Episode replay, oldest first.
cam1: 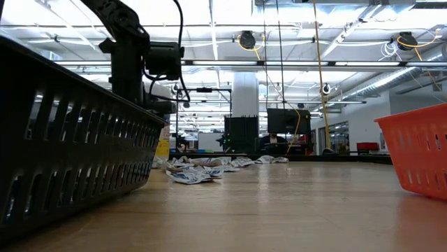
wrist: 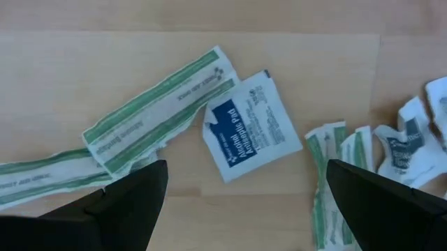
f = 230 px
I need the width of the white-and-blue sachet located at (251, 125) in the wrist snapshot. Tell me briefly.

About 48 mm across.

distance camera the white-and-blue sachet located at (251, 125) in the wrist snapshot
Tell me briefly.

Around 127 mm.

